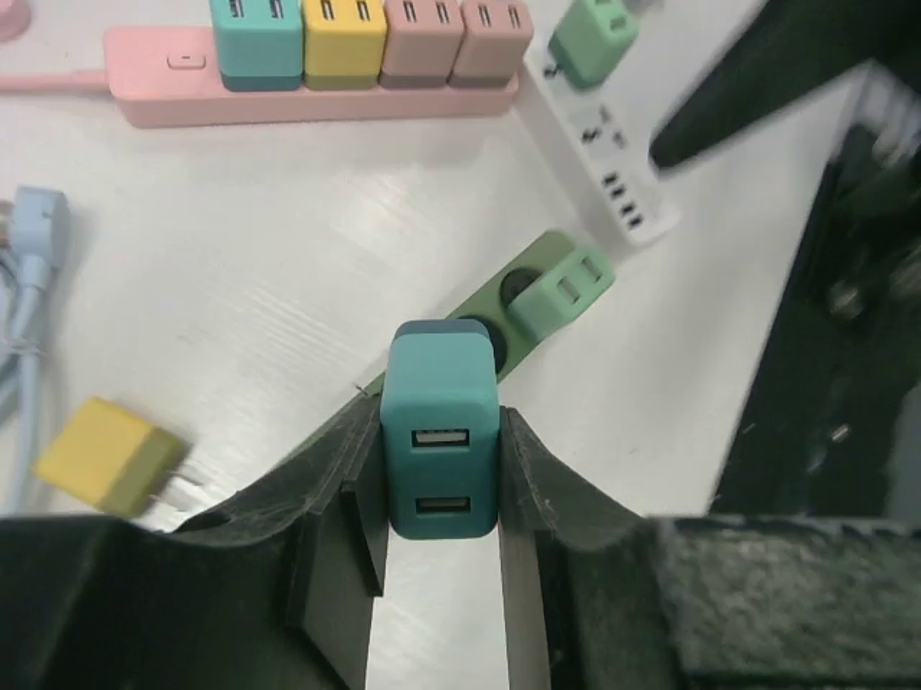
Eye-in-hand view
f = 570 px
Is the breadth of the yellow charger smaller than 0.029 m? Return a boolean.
false
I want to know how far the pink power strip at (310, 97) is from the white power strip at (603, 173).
0.184 m
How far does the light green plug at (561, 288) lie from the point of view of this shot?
0.271 m
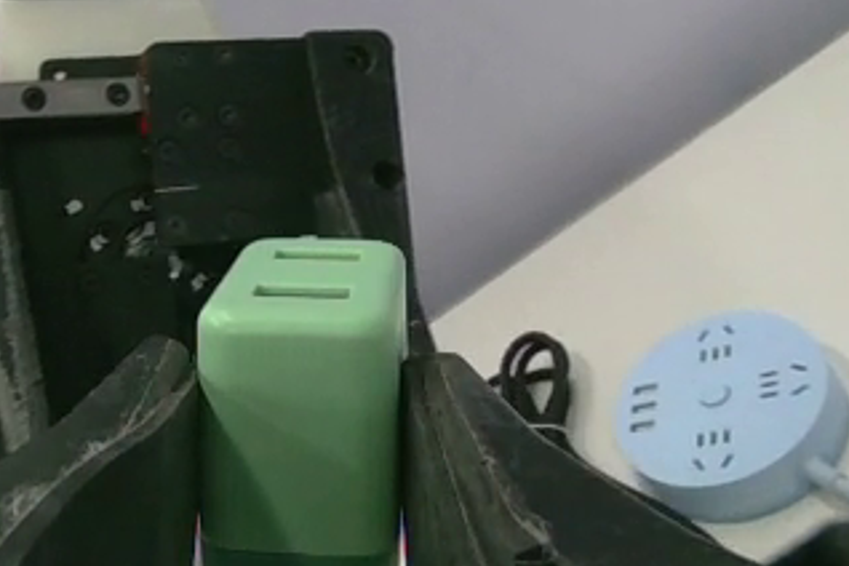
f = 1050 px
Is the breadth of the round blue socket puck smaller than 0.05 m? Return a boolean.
false
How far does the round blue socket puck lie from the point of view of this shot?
0.500 m
